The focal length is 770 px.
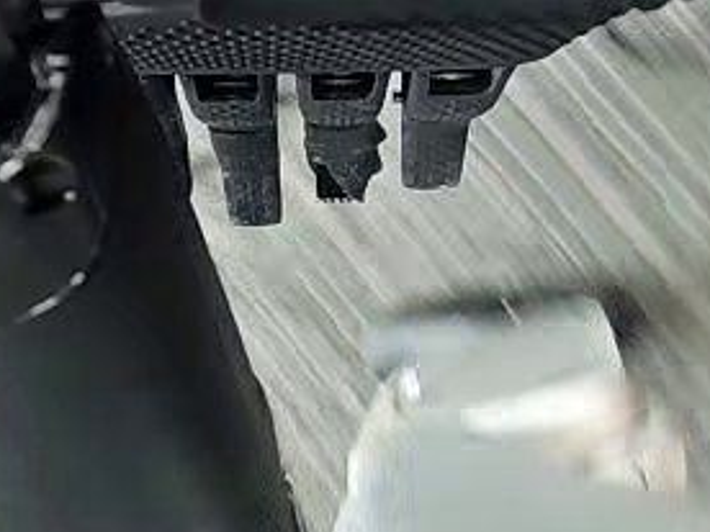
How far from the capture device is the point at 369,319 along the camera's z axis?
67.7 centimetres

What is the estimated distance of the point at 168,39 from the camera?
0.229ft

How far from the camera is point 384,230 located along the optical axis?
2.178 ft

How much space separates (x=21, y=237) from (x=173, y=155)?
22mm

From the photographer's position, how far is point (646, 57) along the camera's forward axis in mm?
611

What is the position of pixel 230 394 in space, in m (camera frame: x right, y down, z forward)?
(-0.014, 0.014, 0.084)

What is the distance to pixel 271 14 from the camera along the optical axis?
0.064 m

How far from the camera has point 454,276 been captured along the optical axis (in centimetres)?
65.8

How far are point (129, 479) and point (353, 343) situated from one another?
0.612 meters

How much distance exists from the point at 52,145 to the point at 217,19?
0.018m

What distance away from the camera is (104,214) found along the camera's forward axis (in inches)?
2.46

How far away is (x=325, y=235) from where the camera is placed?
2.215 feet

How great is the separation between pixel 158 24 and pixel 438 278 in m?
0.601

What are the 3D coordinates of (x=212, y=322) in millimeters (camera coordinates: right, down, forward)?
(-15, 6, 81)

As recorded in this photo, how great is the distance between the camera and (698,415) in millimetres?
637

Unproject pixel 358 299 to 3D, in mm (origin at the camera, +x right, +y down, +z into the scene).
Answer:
(2, 29, 677)

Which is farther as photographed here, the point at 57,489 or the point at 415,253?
the point at 415,253

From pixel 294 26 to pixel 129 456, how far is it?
43 mm

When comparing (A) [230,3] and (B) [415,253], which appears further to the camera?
(B) [415,253]
